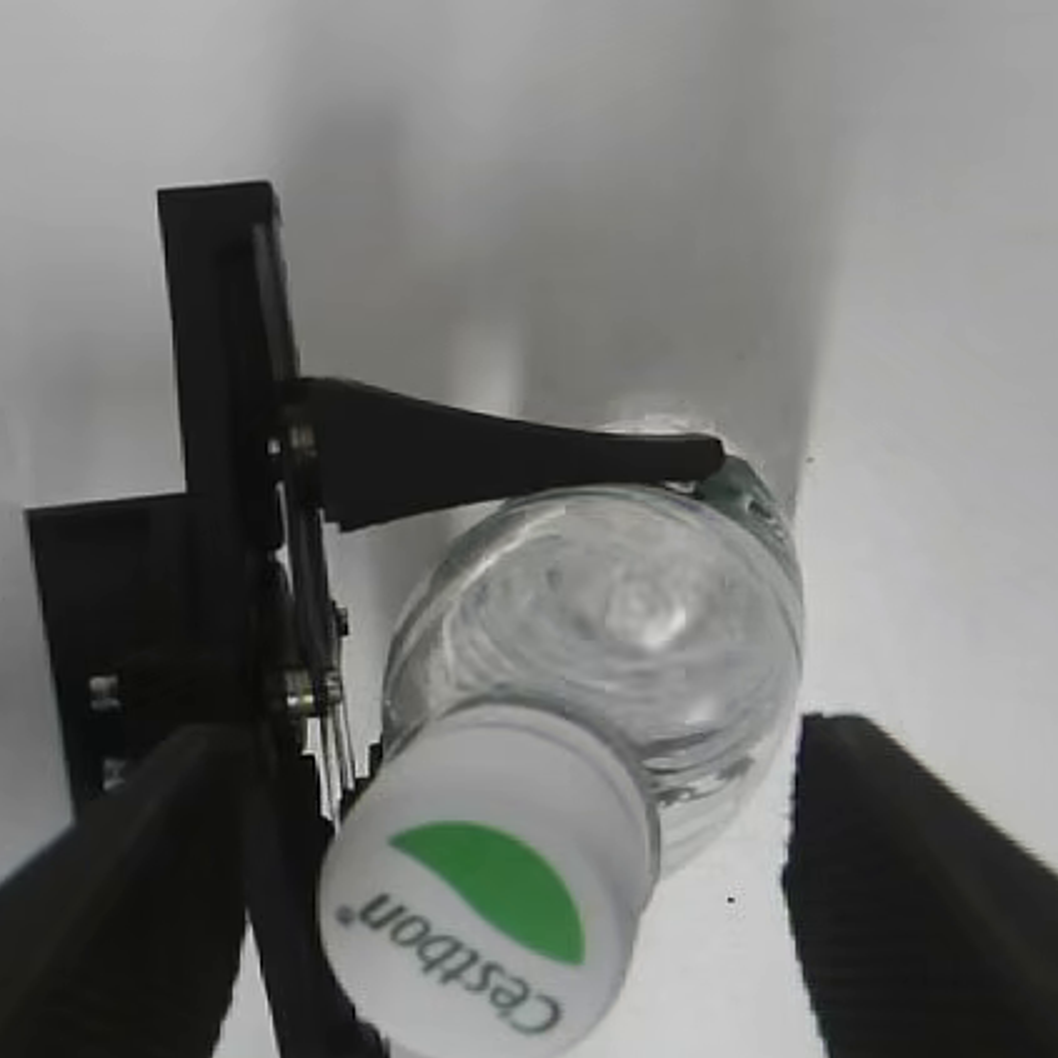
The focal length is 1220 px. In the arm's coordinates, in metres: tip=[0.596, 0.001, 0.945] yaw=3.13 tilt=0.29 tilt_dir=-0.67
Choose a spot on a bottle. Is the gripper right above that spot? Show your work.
Bottle: pixel (594, 669)
Going straight down, the gripper lands at: (519, 812)
Offset right in the picture ≈ -0.001 m
Offset up in the picture ≈ -0.003 m
Picture right, in the arm's axes = (cos(yaw), sin(yaw)) = (cos(3.13), sin(3.13)) = (-1.000, 0.012)
Picture up, in the arm's axes = (-sin(yaw), cos(yaw)) = (-0.012, -1.000)
Move = offset right · picture right + offset up · picture up = -0.001 · (-1.000, 0.012) + (-0.003) · (-0.012, -1.000) = (0.001, 0.003) m
Goal = tip + move = (0.596, 0.001) + (0.001, 0.003) = (0.597, 0.004) m
Length of the move = √(0.001² + 0.003²) = 0.003 m
Lined up (within 0.02 m)? 0.003 < 0.02, so yes
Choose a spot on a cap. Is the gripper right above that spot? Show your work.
Cap: pixel (488, 874)
Going straight down, the gripper lands at: (519, 812)
Offset right in the picture ≈ -0.002 m
Offset up in the picture ≈ -0.003 m
Picture right, in the arm's axes = (cos(yaw), sin(yaw)) = (cos(3.13), sin(3.13)) = (-1.000, 0.012)
Picture up, in the arm's axes = (-sin(yaw), cos(yaw)) = (-0.012, -1.000)
Move = offset right · picture right + offset up · picture up = -0.002 · (-1.000, 0.012) + (-0.003) · (-0.012, -1.000) = (0.002, 0.003) m
Goal = tip + move = (0.596, 0.001) + (0.002, 0.003) = (0.598, 0.004) m
Length of the move = √(0.002² + 0.003²) = 0.004 m
Lined up (within 0.02 m)? 0.004 < 0.02, so yes
